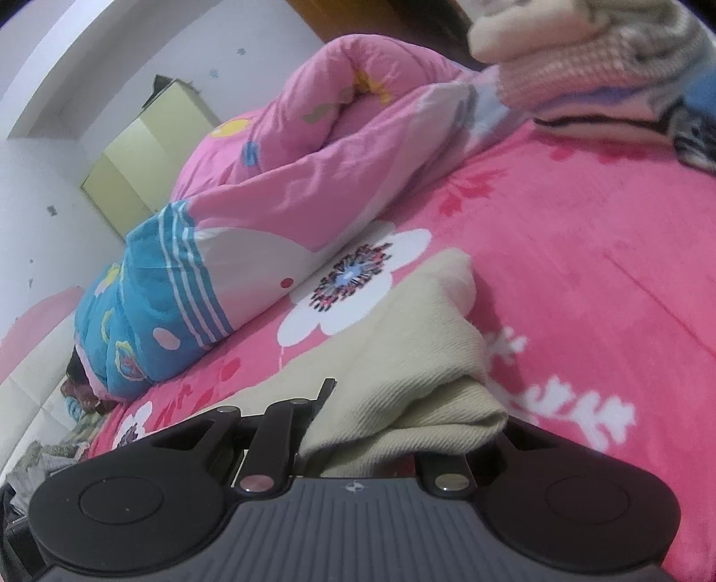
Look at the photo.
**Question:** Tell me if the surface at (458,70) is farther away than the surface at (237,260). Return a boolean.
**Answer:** True

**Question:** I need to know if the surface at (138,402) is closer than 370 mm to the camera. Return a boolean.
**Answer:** False

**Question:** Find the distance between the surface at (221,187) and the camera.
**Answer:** 424 mm.

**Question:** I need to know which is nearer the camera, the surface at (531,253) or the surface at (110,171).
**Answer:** The surface at (531,253).

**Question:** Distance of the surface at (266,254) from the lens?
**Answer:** 475 mm.

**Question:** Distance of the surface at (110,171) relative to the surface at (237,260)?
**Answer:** 2258 mm.

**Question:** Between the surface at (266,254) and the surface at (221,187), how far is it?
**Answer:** 120 mm.

